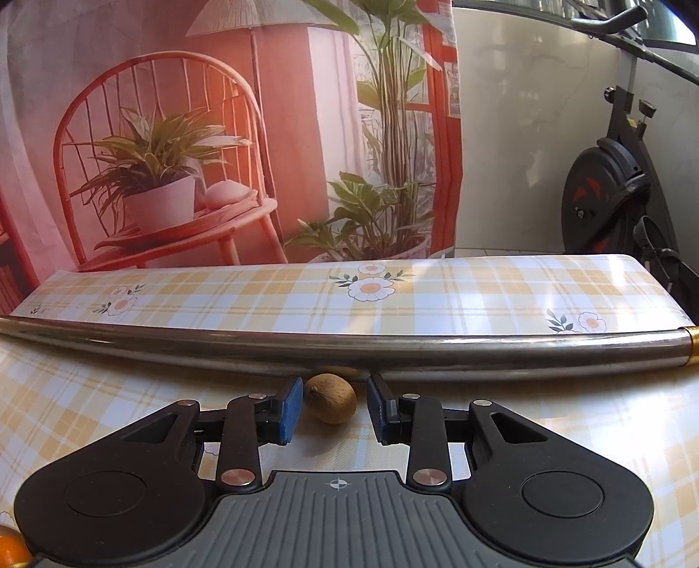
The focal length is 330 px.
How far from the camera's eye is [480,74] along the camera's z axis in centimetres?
81.8

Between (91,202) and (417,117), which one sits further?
(417,117)

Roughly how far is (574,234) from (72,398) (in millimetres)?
1257

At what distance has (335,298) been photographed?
26.5 centimetres

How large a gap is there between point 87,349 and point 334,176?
561 millimetres

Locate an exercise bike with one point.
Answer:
(612, 192)

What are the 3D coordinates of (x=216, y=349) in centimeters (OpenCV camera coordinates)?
(-7.4, 2.6, 19.3)

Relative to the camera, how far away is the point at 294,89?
0.504 m

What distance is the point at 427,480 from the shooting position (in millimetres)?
57

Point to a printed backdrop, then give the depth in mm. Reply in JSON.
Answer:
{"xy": [219, 131], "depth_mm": 491}

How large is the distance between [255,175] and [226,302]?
1.261ft

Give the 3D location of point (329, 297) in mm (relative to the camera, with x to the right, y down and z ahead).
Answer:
(-5, -8, 268)

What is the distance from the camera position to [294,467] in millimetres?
150

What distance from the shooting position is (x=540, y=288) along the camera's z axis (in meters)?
0.242

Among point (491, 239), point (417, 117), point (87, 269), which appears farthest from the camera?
point (491, 239)

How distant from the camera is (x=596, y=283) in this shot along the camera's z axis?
237 mm

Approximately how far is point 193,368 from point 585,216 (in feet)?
3.641

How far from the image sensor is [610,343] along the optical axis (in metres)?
0.144

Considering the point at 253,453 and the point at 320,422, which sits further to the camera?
the point at 320,422
